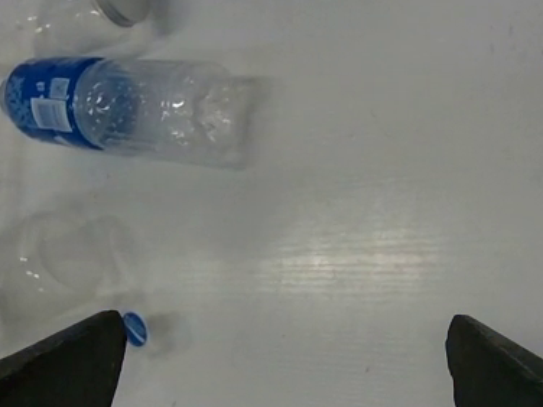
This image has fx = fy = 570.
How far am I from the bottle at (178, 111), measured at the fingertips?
About 289 mm

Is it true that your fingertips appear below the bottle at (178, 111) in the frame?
Yes

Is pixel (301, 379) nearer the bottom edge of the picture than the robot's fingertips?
Yes

